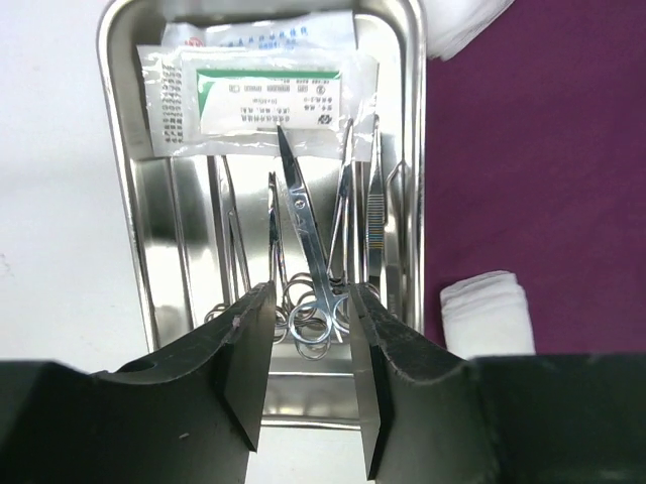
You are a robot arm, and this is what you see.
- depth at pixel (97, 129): 9.8 inches
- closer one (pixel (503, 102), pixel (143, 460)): Pixel (143, 460)
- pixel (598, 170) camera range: 8.7 inches
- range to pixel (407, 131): 7.8 inches
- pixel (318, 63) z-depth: 8.4 inches
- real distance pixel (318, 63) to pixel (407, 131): 2.5 inches
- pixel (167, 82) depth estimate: 8.6 inches
